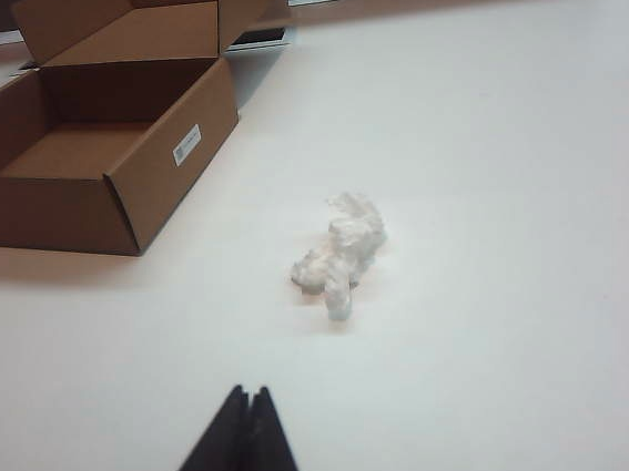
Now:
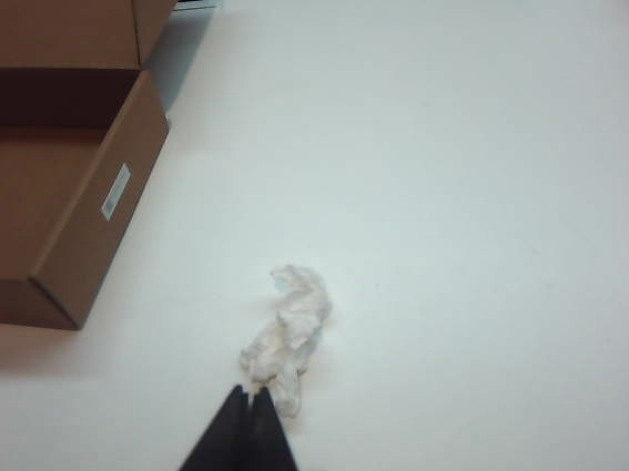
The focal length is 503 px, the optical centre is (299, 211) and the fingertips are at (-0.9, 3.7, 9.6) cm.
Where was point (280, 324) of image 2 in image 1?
[332, 232]
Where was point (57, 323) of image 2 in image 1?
[121, 243]
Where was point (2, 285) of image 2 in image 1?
[79, 187]
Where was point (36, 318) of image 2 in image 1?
[102, 237]
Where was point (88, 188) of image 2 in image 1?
[164, 127]
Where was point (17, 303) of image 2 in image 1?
[88, 215]
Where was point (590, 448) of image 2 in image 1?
out of view
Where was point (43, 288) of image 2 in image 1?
[115, 190]
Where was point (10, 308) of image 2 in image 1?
[81, 225]
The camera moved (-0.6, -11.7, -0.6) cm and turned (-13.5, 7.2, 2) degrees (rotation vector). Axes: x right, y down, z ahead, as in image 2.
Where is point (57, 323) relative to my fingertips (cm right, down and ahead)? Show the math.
Same point in image 1: (121, 243)
Lens distortion: small
Corrected for the turn = (121, 243) rotated by (13.5, -7.2, -2) degrees = (42, 130)
Disparity in y = 130 - 323 = -193 px
Pixels from centre = 130 - 211 = -81 px
Depth = (focal length * move down - pixels from centre * move ahead) / disparity = (503 * (-11.7) - (-81) * (-0.6)) / (-193) = (-5885.1 - 48.6) / (-193) = -5933.7 / (-193) = 30.7 cm
Right of the camera = (x - centre x) * depth / focal length = (57 - 299) * 30.7 / 503 = -14.8 cm
Down from the camera = (y - centre y) * depth / focal length = (323 - 211) * 30.7 / 503 = 6.8 cm
From the fingertips = (right, down, depth) - fingertips = (-14.8, 6.8, 30.7) - (-0.9, 3.7, 9.6) = (-13.9, 3.1, 21.1) cm
Between the fingers? no
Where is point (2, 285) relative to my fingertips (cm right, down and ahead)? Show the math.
Same point in image 1: (79, 187)
Lens distortion: small
Corrected for the turn = (79, 187) rotated by (13.5, -7.2, -2) degrees = (-15, 68)
Disparity in y = 68 - 285 = -217 px
Pixels from centre = 68 - 211 = -143 px
Depth = (focal length * move down - pixels from centre * move ahead) / disparity = (503 * (-11.7) - (-143) * (-0.6)) / (-217) = (-5885.1 - 85.8) / (-217) = -5970.9 / (-217) = 27.5 cm
Right of the camera: about -16.0 cm
Down from the camera: about 4.0 cm
From the fingertips = (right, down, depth) - fingertips = (-16.0, 4.0, 27.5) - (-0.9, 3.7, 9.6) = (-15.1, 0.3, 17.9) cm
Between the fingers? no
